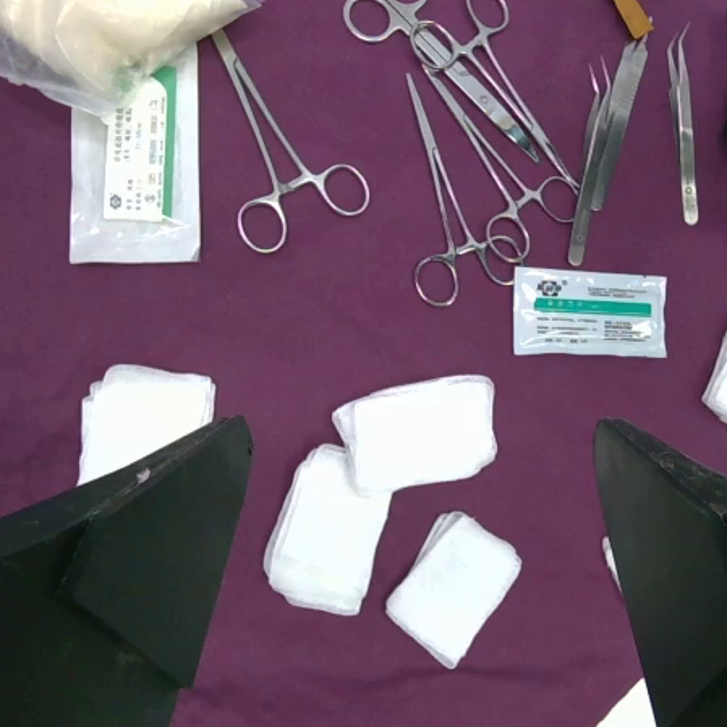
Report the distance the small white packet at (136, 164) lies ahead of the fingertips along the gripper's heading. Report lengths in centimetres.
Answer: About 18.7 cm.
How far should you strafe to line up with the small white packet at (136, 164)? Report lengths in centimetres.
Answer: Left by 14.4 cm.
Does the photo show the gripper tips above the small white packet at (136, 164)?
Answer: No.
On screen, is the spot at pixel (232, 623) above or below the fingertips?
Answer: Below.
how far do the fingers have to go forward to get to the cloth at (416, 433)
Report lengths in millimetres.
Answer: About 94 mm.
